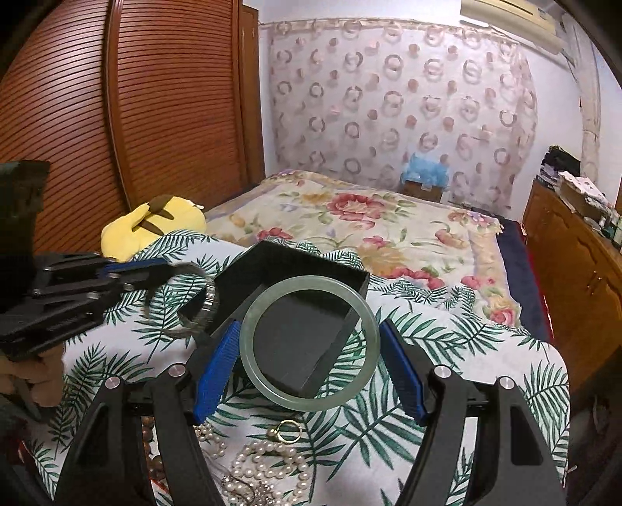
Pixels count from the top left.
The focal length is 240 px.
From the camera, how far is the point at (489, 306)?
Close to 57.2 centimeters.
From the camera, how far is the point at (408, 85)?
Close to 135.2 centimeters.
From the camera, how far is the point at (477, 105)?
Close to 117.2 centimeters.
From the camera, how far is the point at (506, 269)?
Close to 71.5 centimeters.
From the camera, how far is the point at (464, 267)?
Close to 73.3 centimeters.
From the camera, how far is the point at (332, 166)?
Close to 202.1 centimeters.
